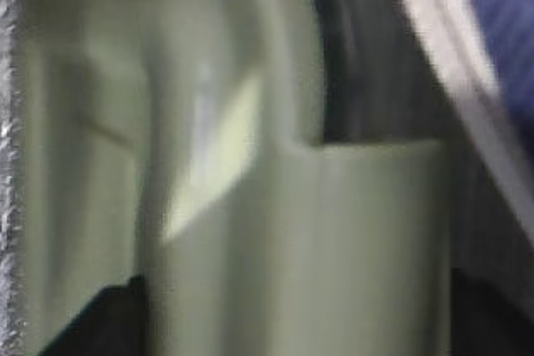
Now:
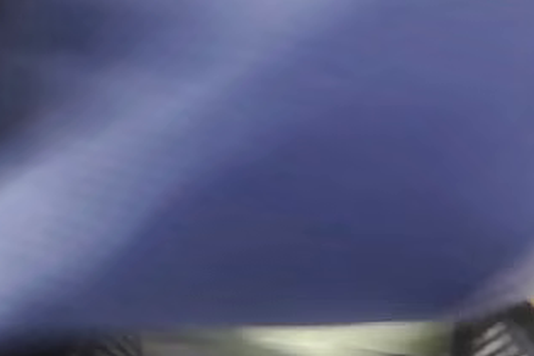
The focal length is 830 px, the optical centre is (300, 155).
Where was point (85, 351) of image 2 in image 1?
on the gripper
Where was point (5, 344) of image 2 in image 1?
moved
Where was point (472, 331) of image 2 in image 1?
on the gripper
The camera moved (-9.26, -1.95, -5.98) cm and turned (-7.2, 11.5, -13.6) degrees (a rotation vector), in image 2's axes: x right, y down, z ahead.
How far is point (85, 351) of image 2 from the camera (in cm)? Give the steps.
Same point in image 1: it moves with the camera, so can't triangulate
Depth by eye ≈ 9.6 cm
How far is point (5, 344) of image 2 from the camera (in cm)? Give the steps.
Same point in image 1: it moved, so can't triangulate
Depth by eye ≈ 9.2 cm
